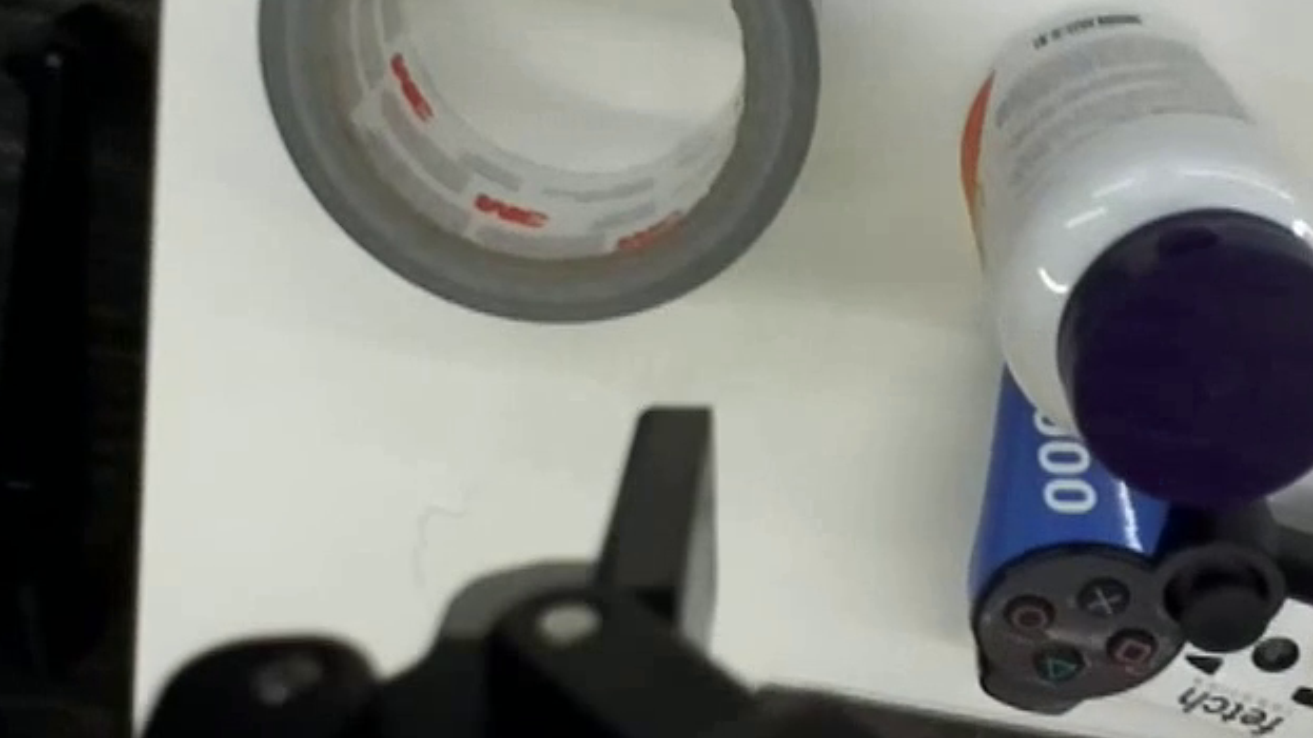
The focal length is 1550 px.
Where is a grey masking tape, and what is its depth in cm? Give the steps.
Pixel: (542, 243)
Endpoints: (260, 35), (816, 35)
Size in the image = 816 - 260 = 556 px
Real size: about 10.1 cm
Depth = focal length * real size / size in the image = 1550 * 10.1 / 556 = 28.2 cm
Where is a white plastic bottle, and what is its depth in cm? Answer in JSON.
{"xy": [1168, 292], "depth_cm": 23.6}
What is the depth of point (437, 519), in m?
0.377
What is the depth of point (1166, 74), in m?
0.284
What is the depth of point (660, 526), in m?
0.131
